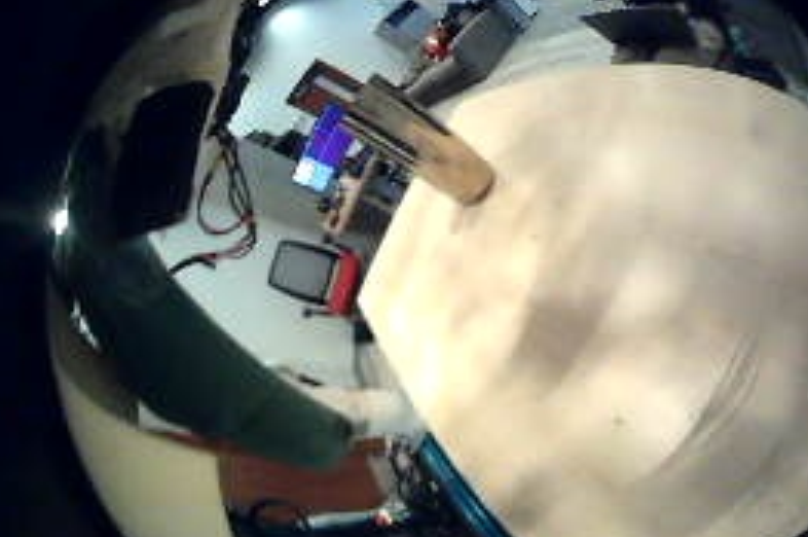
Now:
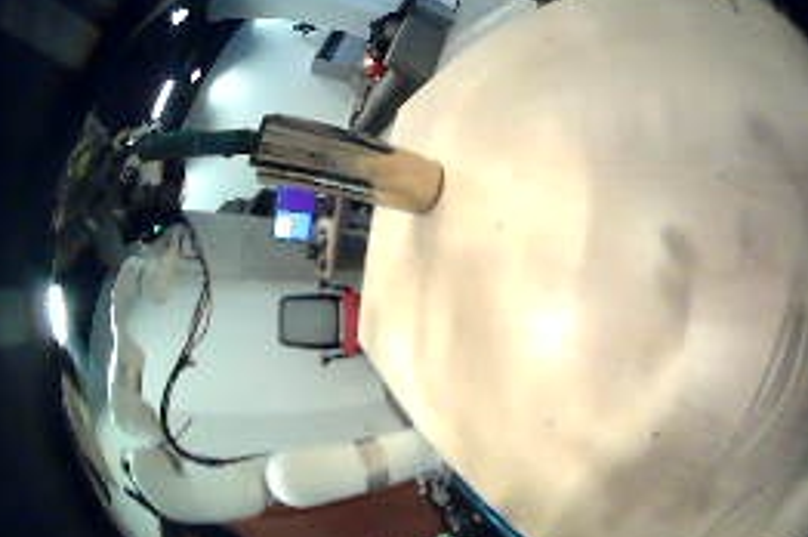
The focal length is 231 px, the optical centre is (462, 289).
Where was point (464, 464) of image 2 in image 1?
[442, 429]
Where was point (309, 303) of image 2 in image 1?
[307, 254]
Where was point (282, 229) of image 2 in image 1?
[301, 175]
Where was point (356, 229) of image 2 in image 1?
[371, 196]
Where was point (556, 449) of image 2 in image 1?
[534, 424]
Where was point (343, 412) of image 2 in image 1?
[311, 367]
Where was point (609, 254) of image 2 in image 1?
[613, 282]
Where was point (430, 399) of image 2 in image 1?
[424, 366]
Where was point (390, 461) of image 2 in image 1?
[374, 413]
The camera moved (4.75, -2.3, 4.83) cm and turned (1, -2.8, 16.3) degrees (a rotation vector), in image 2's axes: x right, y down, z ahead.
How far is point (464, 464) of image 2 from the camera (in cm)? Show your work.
Same point in image 1: (442, 429)
Lens distortion: too large to triangulate
Depth ≈ 28.2 cm
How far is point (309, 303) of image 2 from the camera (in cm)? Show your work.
Same point in image 1: (307, 254)
Lens distortion: too large to triangulate
Depth ≈ 167.6 cm
